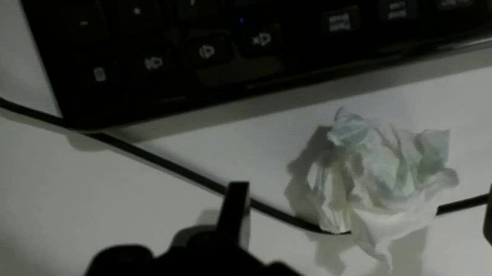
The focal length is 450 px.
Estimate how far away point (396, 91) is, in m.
0.181
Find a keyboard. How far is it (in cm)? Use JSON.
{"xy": [191, 19], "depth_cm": 15.1}
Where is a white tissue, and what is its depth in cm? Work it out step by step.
Pixel: (377, 180)
Edge pixels: (331, 149), (436, 209)
Size in the image = √((436 − 331)² + (209 − 149)²) = 121 px
Actual size ≈ 4.5 cm
Depth = focal length × actual size / size in the image = 450 × 4.5 / 121 = 16.7 cm
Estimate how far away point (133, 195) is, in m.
0.197
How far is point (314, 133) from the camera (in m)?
0.187
